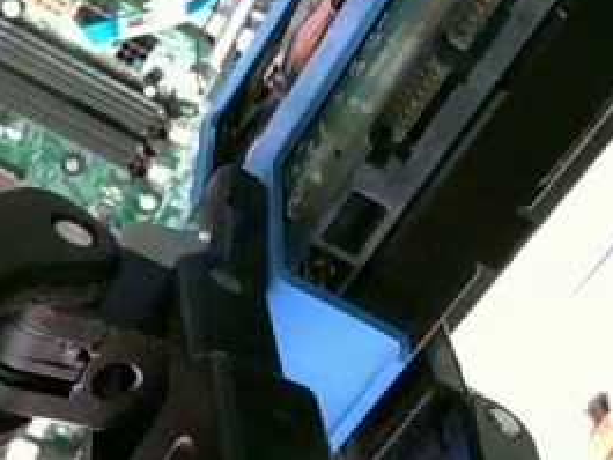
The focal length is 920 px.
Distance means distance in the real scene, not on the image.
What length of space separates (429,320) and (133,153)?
0.998ft

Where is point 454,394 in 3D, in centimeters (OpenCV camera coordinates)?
(2.1, 2.4, 13.1)

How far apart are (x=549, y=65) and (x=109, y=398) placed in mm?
69

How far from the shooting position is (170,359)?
10.7cm

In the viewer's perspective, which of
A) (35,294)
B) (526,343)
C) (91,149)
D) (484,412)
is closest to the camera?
(35,294)

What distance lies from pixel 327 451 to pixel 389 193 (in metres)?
0.051

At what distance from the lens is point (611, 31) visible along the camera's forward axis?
0.383ft

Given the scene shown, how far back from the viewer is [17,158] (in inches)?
16.76

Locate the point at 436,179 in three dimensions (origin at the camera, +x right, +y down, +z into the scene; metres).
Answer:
(0.018, -0.007, 0.129)

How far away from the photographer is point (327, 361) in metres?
0.130

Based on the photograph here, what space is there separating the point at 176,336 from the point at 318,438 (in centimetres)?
2.4

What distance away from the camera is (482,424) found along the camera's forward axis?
0.402 feet

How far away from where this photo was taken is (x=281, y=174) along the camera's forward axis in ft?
0.514

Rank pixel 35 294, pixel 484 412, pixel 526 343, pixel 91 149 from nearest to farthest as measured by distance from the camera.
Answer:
1. pixel 35 294
2. pixel 484 412
3. pixel 91 149
4. pixel 526 343

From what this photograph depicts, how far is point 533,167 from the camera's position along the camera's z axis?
0.125m

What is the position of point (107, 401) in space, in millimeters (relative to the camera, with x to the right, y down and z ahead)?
(-24, 21, 110)

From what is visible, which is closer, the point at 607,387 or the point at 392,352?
the point at 392,352

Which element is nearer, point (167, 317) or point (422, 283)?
point (167, 317)

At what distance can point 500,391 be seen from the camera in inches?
20.20

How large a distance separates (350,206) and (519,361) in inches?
15.55

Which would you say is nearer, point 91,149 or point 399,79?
point 399,79

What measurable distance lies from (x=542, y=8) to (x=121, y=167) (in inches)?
12.77

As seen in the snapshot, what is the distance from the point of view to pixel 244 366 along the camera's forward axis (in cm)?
9.6
